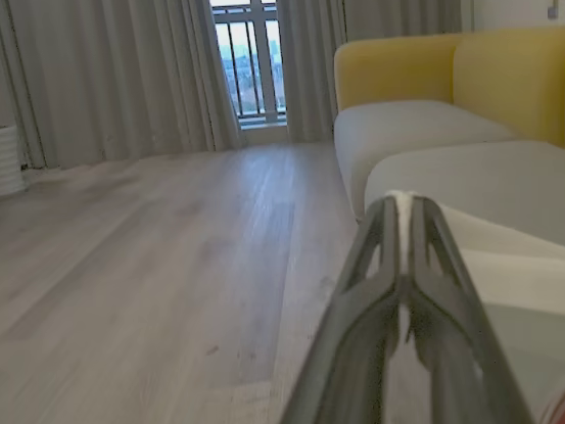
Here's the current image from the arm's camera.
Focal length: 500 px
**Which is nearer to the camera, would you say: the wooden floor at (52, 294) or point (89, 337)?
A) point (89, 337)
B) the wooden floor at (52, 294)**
A)

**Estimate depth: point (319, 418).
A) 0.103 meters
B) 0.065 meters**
B)

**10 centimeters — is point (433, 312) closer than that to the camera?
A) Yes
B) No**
A)

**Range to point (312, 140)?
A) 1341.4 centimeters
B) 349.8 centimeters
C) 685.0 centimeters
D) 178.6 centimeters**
B)

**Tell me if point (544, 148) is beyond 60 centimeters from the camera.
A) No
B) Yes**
B)

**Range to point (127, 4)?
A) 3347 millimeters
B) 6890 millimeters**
A)

